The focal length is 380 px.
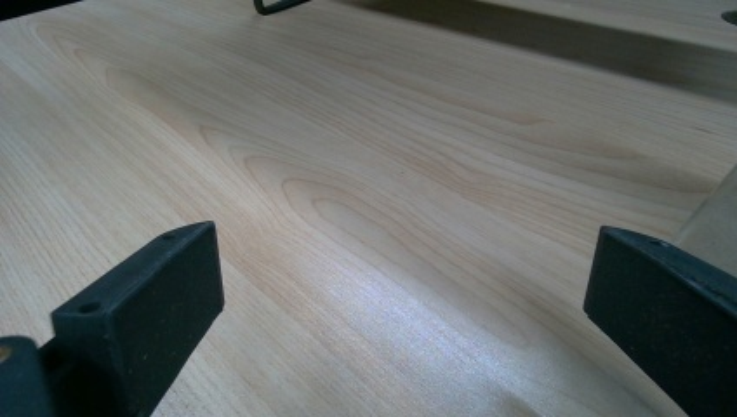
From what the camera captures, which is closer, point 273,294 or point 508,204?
point 273,294

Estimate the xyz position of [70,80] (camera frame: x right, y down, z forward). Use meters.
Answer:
(-0.227, -0.097, 0.286)

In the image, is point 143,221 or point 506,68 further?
point 506,68

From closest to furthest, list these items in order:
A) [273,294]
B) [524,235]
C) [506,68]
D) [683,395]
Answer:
1. [683,395]
2. [273,294]
3. [524,235]
4. [506,68]

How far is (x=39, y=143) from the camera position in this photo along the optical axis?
23.2 centimetres

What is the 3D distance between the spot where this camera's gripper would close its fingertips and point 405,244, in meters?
0.065

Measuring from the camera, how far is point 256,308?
0.504 ft

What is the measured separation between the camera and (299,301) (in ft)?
0.511

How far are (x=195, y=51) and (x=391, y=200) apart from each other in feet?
0.786

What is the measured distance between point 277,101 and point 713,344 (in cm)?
25.3

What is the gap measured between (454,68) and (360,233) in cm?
18.2

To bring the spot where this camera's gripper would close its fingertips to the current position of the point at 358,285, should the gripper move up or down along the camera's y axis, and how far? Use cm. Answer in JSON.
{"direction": "down", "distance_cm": 2.6}

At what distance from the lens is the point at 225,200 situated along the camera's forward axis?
19.6 cm

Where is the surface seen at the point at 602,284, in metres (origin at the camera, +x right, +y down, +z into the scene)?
(0.054, 0.018, 0.087)

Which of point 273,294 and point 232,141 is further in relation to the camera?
point 232,141

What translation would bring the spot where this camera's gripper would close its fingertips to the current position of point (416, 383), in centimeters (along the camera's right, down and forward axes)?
(0.8, 5.5, 2.0)

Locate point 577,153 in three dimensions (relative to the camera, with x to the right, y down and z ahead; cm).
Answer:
(12.4, -3.2, 22.2)

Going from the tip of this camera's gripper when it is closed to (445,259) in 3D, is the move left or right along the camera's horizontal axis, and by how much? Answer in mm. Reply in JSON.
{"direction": "right", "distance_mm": 26}

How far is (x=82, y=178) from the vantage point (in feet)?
0.687

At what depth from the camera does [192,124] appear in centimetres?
24.5

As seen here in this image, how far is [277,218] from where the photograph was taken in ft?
0.616

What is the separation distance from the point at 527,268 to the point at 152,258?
0.482 ft

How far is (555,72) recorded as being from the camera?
0.293 metres

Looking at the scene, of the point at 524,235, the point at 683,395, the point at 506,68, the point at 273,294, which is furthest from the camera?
the point at 506,68

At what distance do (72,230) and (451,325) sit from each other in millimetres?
185

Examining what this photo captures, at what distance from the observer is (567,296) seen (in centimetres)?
15.6

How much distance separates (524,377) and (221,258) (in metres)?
0.133
